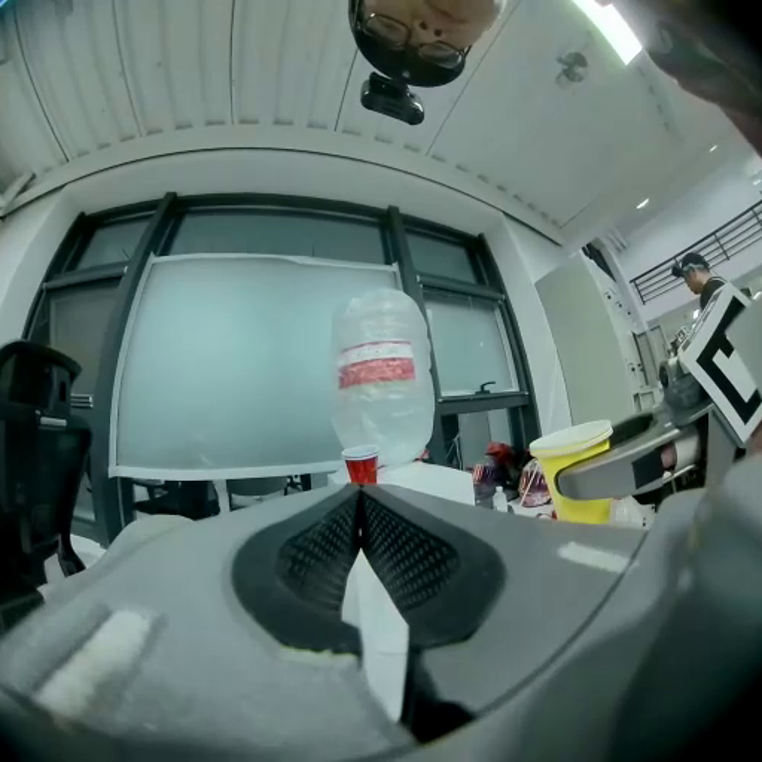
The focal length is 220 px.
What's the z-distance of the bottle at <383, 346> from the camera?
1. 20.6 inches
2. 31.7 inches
1
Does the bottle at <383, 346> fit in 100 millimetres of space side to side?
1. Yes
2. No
2
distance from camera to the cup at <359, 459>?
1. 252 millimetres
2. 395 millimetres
2
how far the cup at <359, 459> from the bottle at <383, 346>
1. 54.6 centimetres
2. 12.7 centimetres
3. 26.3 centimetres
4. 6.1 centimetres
3
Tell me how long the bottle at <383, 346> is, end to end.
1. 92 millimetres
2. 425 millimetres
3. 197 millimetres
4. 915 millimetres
2
